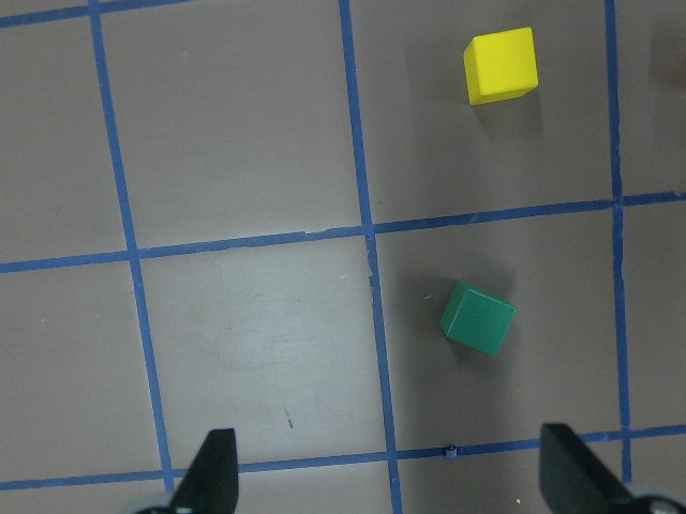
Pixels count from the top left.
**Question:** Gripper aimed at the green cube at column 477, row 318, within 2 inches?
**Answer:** no

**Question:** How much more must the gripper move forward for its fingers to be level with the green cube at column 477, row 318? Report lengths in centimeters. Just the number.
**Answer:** 28.7

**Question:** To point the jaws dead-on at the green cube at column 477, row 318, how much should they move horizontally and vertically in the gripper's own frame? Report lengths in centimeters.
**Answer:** 10.4 right / 2.9 down

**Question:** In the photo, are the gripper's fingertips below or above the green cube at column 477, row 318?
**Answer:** below

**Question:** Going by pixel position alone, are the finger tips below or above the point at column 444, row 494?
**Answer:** above

